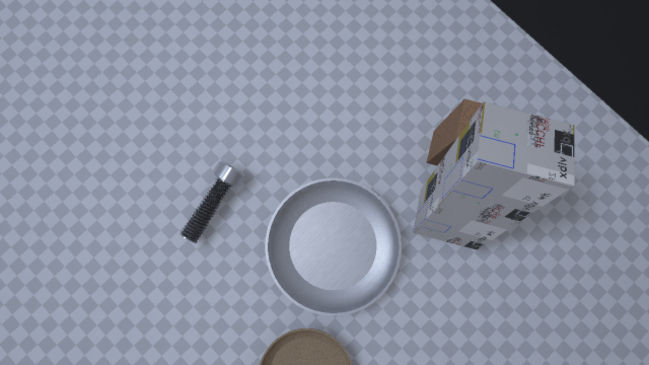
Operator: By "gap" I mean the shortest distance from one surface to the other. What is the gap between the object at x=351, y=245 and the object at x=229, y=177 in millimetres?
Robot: 44mm
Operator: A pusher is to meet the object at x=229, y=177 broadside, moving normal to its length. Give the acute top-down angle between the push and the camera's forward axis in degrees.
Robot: 59 deg
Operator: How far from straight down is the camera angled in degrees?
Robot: 9 deg
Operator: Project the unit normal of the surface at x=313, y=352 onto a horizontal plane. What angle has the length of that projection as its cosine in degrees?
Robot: 90 deg
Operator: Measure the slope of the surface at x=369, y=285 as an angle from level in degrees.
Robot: 22 deg
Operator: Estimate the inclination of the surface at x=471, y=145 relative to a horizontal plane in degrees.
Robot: 90 deg
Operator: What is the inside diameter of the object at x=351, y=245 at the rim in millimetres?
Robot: 129mm
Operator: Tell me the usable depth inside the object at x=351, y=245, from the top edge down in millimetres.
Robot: 13mm
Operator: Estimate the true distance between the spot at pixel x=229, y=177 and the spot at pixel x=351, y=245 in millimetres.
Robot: 139mm
